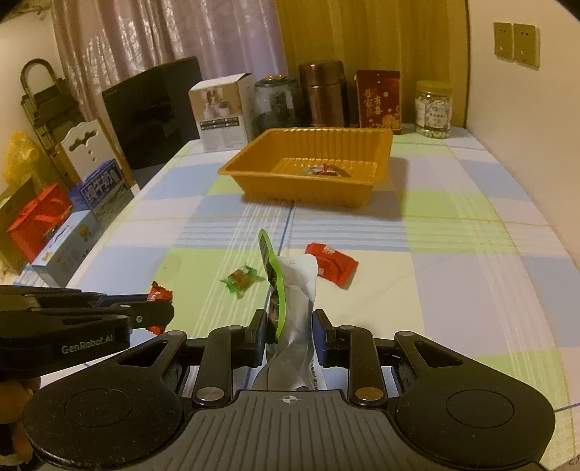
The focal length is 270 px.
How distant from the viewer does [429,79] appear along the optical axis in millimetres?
557

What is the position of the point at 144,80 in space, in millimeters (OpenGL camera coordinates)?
(-506, 584, -704)

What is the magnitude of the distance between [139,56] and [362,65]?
5.056 ft

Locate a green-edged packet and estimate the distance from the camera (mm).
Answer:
(290, 290), 138 mm

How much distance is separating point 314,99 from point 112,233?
0.547 m

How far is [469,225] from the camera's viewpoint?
344 mm

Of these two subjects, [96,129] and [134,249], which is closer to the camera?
[134,249]

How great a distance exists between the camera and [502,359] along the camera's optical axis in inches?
7.78

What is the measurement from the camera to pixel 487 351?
0.210 metres

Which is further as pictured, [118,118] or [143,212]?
[118,118]

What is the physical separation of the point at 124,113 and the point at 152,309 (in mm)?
999

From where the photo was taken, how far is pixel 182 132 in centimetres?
84.2

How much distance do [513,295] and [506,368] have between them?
102mm

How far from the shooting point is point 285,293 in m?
0.136

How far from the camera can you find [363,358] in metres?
0.074

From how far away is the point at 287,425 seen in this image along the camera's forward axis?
4.8 cm

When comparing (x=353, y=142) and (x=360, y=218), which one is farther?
(x=353, y=142)

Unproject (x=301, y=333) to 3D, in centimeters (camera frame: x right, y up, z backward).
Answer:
(0.5, -4.0, -12.7)
